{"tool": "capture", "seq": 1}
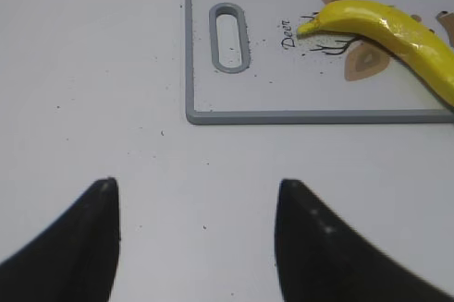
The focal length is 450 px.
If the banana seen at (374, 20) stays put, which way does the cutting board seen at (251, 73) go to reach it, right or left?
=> Right
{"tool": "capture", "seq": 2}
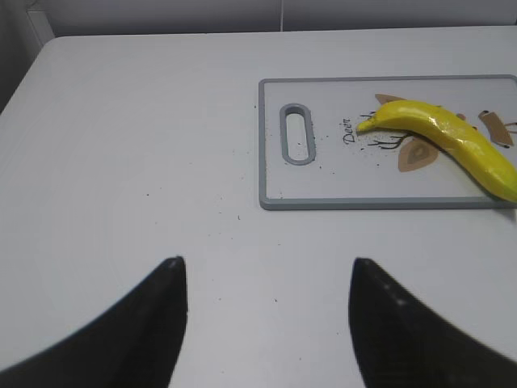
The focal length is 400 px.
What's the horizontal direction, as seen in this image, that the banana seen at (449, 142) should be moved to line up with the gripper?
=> Left
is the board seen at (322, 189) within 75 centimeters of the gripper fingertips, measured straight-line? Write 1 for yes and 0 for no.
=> 1
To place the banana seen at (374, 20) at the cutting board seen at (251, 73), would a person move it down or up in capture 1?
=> Down
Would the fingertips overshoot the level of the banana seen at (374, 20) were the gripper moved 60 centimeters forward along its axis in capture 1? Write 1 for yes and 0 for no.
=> 1
